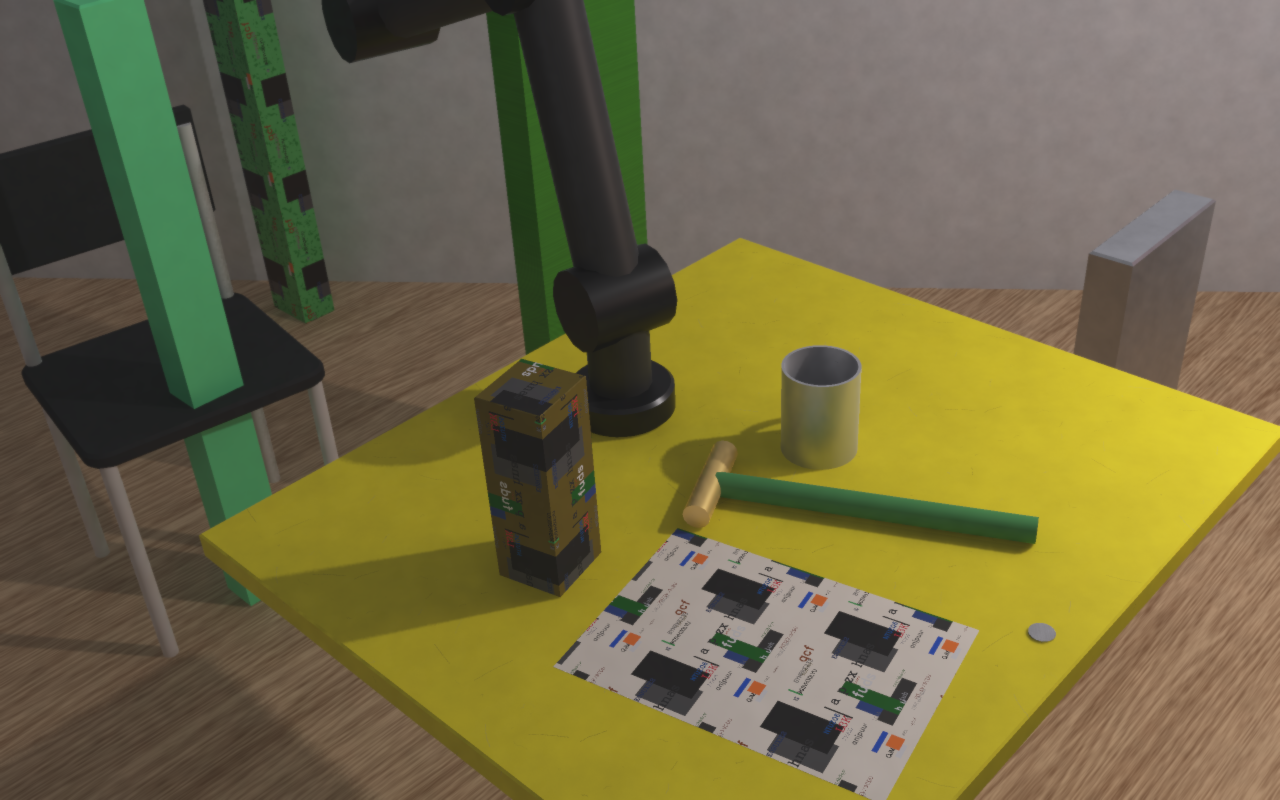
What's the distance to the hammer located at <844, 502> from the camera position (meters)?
Along the camera's viewing axis, the hammer located at <844, 502> is 1.23 meters out.
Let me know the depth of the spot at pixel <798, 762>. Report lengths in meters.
The distance between the lens and the spot at pixel <798, 762> is 0.99 meters.
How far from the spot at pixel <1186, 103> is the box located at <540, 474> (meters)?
The straight-line distance between the box located at <540, 474> and the spot at pixel <1186, 103> is 2.53 meters.
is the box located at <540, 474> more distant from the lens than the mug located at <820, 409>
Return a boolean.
False
